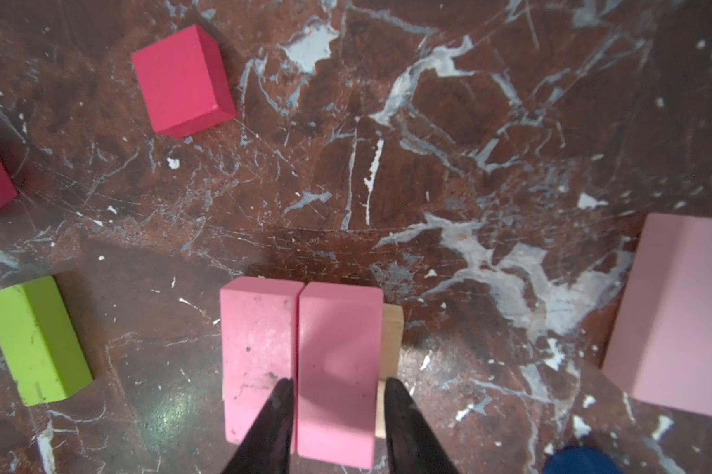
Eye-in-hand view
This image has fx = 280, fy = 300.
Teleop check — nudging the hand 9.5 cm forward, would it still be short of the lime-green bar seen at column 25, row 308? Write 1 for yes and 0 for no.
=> 0
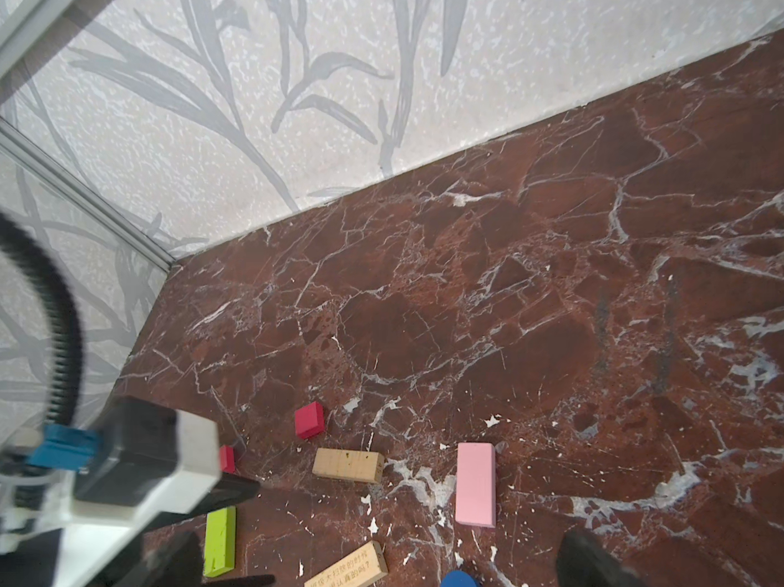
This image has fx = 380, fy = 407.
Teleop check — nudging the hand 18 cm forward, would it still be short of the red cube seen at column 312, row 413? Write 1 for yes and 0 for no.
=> 1
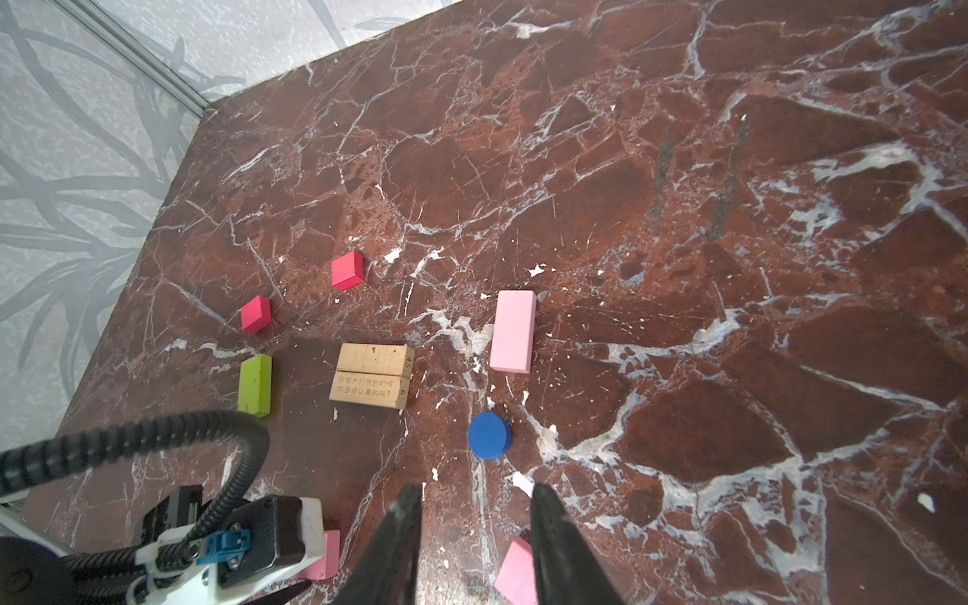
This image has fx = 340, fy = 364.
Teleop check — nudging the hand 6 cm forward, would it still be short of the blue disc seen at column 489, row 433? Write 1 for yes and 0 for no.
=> 1
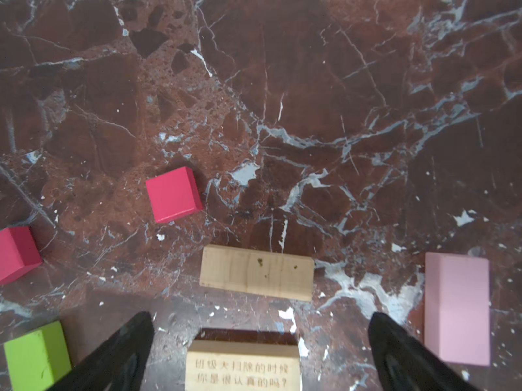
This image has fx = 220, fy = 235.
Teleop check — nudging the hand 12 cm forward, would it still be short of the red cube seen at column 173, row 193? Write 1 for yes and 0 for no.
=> 0
